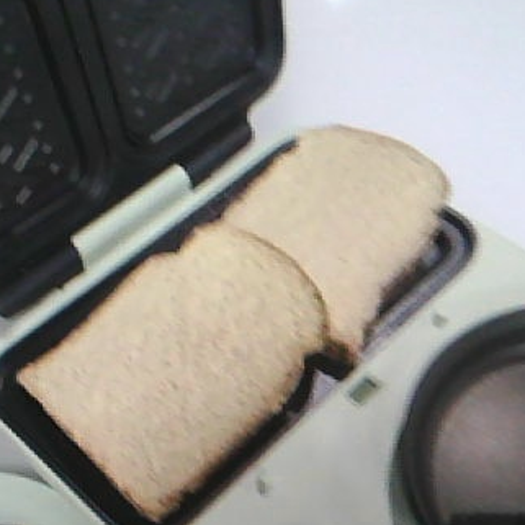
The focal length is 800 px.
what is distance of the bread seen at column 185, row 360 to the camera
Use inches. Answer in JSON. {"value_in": 14.8}
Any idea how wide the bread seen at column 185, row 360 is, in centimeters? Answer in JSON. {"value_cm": 13.2}
